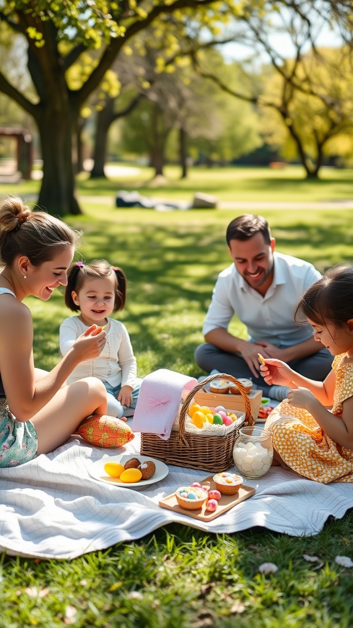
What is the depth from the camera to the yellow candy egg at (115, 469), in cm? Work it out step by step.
Opposite edges: (104, 469), (124, 469)
Real size across the line of sight ≈ 11.4 cm
Apparent size = 124 − 104 = 20 px
Focal length ≈ 620 px
Depth = focal length × real size ÷ apparent size = 620 × 11.4 ÷ 20 = 353.4 cm
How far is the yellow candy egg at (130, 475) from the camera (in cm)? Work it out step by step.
Opposite edges: (119, 476), (142, 476)
Real size across the line of sight ≈ 12.2 cm
Apparent size = 142 − 119 = 23 px
Depth = focal length × real size ÷ apparent size = 620 × 12.2 ÷ 23 = 328.9 cm
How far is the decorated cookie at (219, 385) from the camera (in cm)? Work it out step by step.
Opposite edges: (209, 386), (230, 386)
Real size across the line of sight ≈ 15.1 cm
Apparent size = 230 − 209 = 21 px
Depth = focal length × real size ÷ apparent size = 620 × 15.1 ÷ 21 = 445.8 cm
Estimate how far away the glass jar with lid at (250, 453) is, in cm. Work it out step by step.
Opposite edges: (253, 427), (253, 478)
Real size across the line of sight ≈ 29.2 cm
Apparent size = 478 − 427 = 51 px
Depth = focal length × real size ÷ apparent size = 620 × 29.2 ÷ 51 = 355.0 cm
